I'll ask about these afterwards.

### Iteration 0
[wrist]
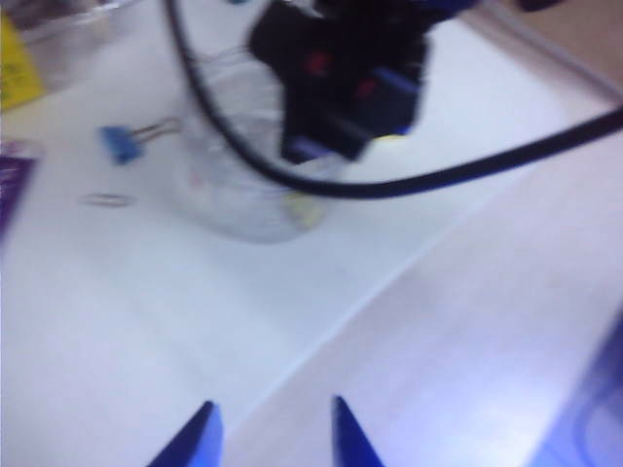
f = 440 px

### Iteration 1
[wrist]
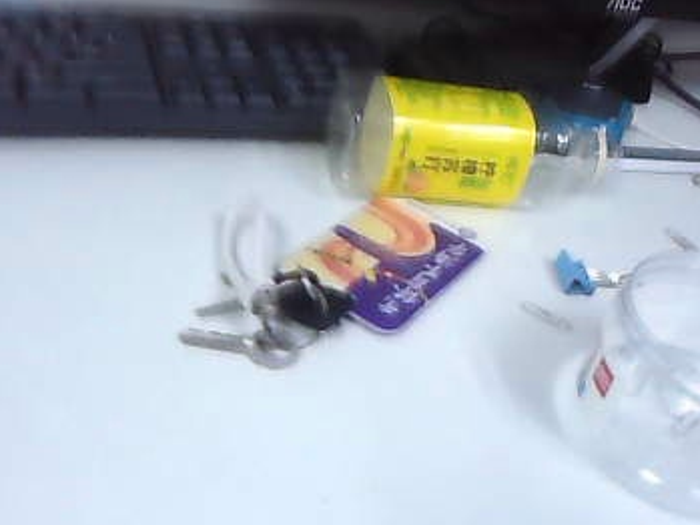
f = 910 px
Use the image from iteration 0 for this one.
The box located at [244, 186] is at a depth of 0.294m.
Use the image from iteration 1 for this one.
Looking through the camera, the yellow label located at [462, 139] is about 0.489m away.
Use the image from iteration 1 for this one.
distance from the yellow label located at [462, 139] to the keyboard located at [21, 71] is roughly 0.240m
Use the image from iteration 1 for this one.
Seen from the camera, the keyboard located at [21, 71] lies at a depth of 0.507m.
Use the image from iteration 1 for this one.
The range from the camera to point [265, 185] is 0.508m.
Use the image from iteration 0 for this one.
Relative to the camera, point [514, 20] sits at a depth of 0.503m.
